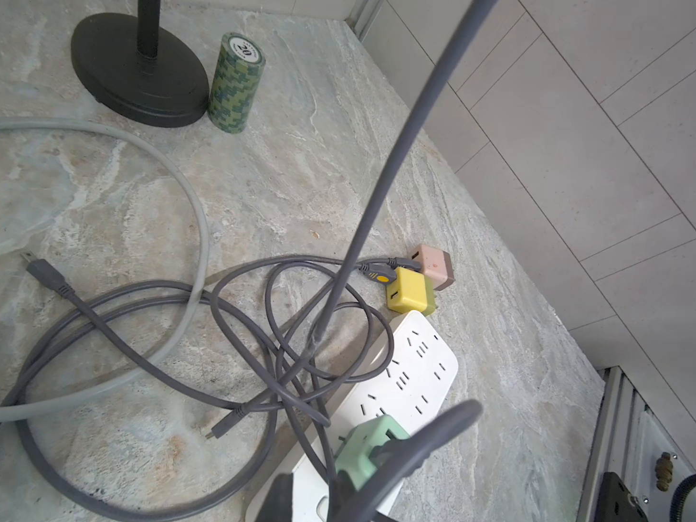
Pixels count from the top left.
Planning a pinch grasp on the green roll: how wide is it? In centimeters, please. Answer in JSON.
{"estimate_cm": 3.9}
